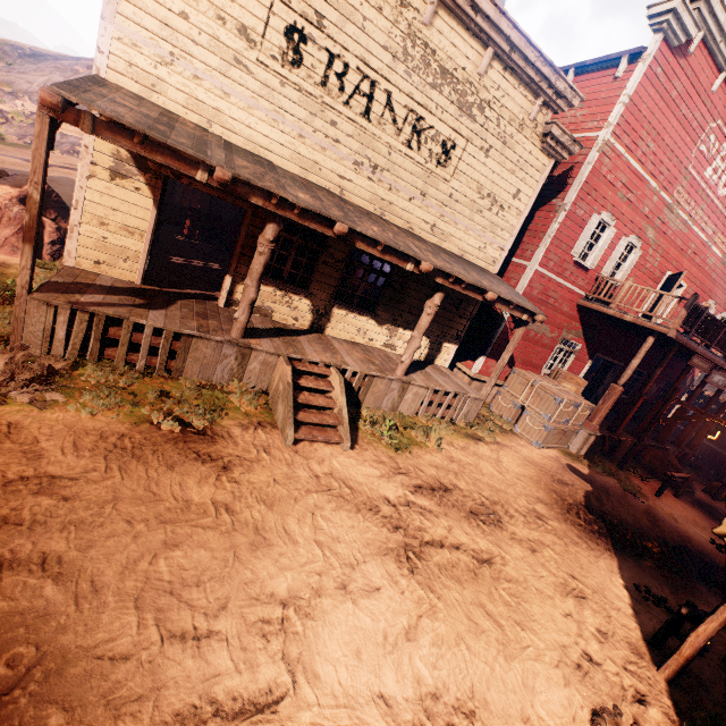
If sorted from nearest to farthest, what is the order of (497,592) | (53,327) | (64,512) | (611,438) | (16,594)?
(16,594) → (64,512) → (497,592) → (53,327) → (611,438)

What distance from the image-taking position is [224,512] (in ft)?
14.6

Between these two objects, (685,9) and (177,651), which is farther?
(685,9)

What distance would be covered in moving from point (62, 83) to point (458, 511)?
8492mm

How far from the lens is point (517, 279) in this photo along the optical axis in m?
12.1

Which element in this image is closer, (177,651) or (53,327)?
(177,651)

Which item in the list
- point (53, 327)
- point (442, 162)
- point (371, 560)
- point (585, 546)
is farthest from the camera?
point (442, 162)

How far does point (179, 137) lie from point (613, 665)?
30.6 ft

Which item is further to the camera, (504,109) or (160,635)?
(504,109)

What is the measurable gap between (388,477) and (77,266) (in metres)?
7.12

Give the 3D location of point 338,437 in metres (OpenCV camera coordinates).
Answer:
(-0.46, 1.40, 6.83)

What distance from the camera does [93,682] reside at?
2.64m

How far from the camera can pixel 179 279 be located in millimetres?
8922

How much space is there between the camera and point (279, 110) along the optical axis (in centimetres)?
712

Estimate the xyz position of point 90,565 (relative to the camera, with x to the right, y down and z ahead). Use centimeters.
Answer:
(-250, 185, 332)

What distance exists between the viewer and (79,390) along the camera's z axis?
5391mm

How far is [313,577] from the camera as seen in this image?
4129 mm

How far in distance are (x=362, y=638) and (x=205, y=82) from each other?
879 centimetres

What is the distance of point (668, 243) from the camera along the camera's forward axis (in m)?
13.9

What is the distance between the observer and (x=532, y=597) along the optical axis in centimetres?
527

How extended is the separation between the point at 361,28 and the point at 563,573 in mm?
10603

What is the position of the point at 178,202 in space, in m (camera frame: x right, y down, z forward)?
(-7.80, -6.79, 15.36)

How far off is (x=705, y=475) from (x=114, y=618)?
2366 centimetres
